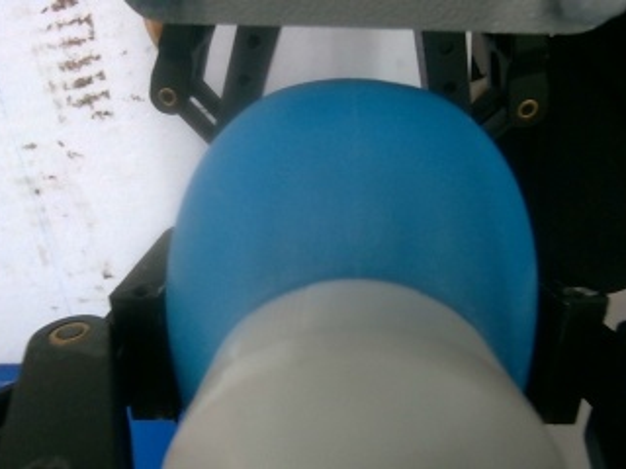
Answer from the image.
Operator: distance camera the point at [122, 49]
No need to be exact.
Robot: around 26 cm
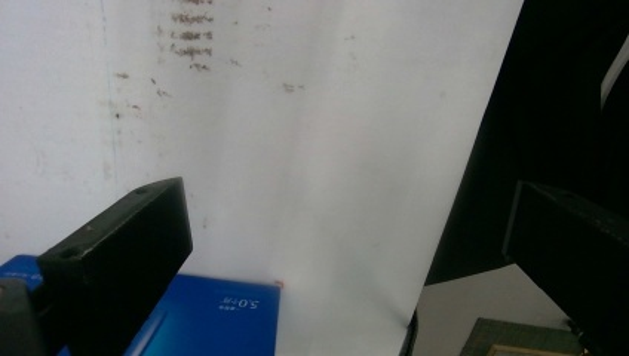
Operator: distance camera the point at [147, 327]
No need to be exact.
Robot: around 25 cm
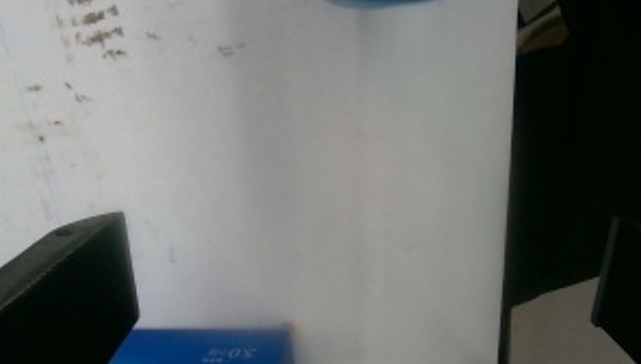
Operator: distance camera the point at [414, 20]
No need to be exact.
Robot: around 26 cm
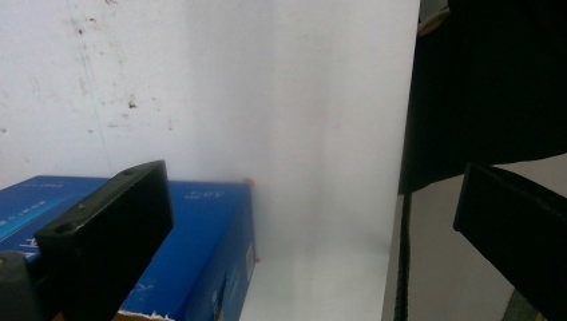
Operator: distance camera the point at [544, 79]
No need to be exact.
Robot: around 32 cm
